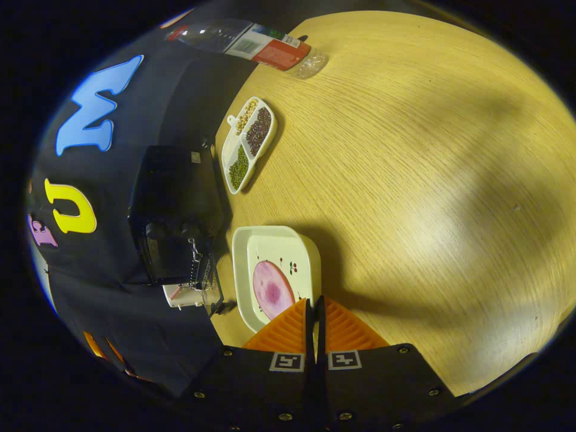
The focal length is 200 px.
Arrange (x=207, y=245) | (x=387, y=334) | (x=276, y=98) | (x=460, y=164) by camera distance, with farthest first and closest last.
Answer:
(x=207, y=245) → (x=276, y=98) → (x=387, y=334) → (x=460, y=164)

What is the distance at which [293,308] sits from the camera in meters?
0.117

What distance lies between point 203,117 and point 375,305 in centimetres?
56.0

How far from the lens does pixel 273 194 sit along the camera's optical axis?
22.6 centimetres

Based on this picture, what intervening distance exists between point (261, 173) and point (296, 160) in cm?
7.5

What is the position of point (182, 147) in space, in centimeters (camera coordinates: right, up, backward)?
(-26.8, 19.0, -39.4)

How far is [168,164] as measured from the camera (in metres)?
0.334

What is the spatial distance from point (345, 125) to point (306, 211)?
9.7cm

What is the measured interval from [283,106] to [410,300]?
0.274m

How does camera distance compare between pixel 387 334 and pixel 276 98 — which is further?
pixel 276 98

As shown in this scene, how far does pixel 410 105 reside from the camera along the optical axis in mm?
92

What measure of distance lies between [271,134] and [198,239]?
256mm

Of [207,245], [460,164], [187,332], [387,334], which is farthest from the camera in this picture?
[187,332]

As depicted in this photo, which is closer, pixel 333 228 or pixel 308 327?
pixel 308 327

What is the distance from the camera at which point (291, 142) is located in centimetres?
19.9

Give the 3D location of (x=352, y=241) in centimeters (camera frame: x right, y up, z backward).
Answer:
(4.9, -2.2, -13.9)

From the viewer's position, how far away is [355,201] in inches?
5.41

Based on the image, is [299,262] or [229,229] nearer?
[299,262]

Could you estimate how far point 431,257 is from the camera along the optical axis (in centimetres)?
8.9

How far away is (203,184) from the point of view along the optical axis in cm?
34.5

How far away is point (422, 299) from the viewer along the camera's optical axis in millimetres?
90

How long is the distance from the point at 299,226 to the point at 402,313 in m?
0.130

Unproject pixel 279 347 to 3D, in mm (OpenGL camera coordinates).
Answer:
(-7, -74, -74)
